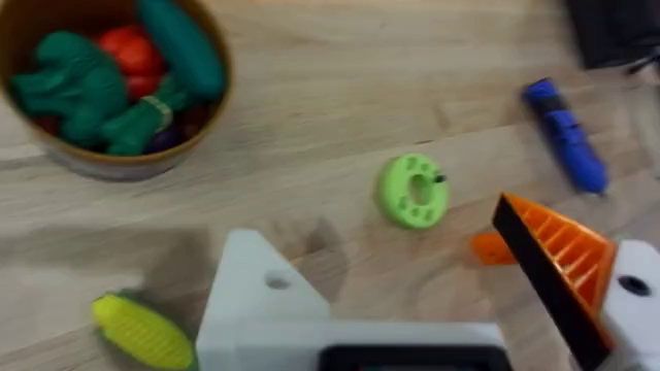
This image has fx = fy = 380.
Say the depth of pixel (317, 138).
around 16.3 in
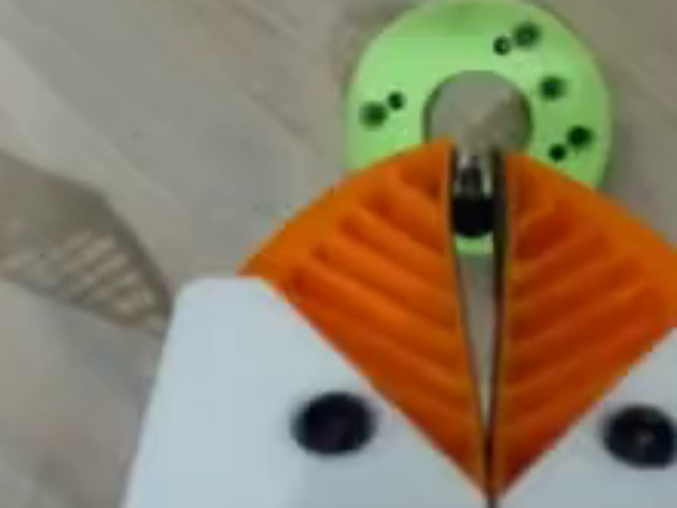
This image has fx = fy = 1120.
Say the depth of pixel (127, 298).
around 16.6 in
